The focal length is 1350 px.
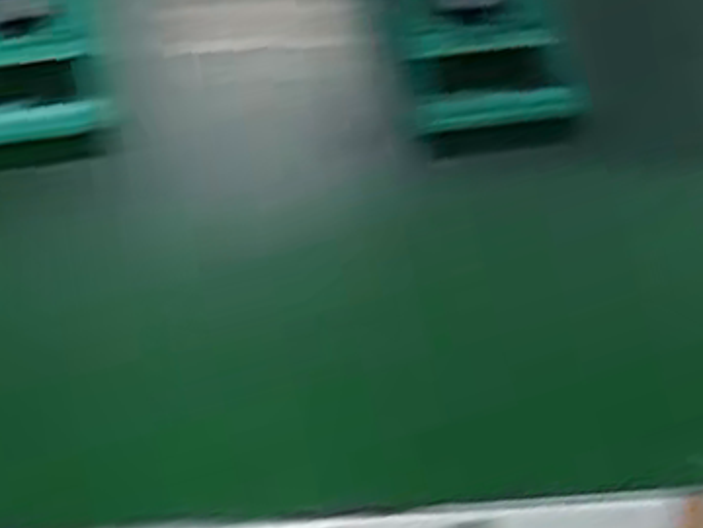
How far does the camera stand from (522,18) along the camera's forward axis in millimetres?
660

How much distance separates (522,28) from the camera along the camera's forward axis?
26.01 inches

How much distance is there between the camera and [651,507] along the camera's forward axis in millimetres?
431

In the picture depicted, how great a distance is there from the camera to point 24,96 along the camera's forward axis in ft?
2.107

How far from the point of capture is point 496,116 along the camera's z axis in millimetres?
653

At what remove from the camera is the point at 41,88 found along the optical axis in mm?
647
